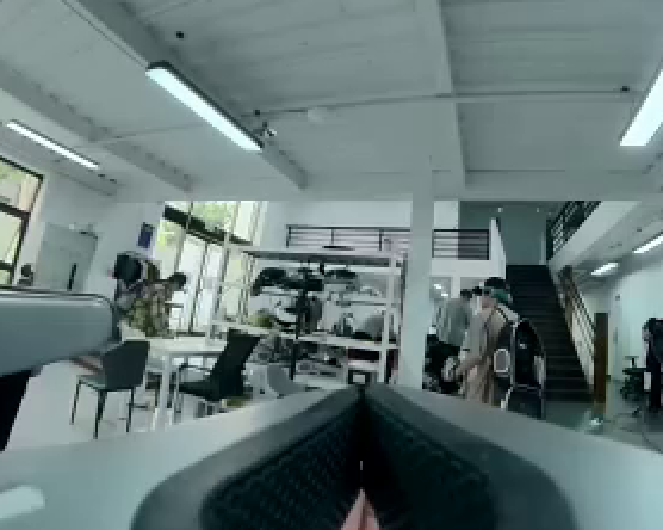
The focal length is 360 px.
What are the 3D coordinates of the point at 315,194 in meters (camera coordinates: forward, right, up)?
(4.277, -0.193, 0.834)

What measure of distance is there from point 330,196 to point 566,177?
2.610 m

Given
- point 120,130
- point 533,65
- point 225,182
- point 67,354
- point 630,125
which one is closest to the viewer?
point 67,354

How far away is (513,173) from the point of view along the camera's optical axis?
3.371 m

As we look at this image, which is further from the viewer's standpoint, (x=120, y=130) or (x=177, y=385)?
(x=120, y=130)

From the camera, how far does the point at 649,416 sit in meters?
2.822

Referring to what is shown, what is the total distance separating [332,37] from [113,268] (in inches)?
203.56

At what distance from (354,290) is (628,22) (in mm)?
2994

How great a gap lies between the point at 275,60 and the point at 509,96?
168.8 cm

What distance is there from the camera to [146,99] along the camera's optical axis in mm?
3035

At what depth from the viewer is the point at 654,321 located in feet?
10.340

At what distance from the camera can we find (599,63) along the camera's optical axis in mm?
1724

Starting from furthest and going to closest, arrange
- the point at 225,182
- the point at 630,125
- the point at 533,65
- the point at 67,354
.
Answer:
the point at 225,182, the point at 533,65, the point at 630,125, the point at 67,354

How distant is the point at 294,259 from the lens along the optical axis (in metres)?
3.800

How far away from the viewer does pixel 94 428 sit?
2.787 metres

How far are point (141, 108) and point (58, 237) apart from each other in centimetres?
317.1

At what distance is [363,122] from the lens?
2961mm

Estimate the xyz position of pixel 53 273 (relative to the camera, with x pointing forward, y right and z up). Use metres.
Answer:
(4.978, -4.268, -0.234)

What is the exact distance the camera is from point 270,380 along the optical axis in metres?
2.854

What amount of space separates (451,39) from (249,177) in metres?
3.329

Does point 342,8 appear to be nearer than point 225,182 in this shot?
Yes

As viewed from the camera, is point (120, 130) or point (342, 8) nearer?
point (342, 8)

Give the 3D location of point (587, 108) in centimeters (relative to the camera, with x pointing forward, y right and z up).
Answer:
(217.5, 192.4, 113.9)
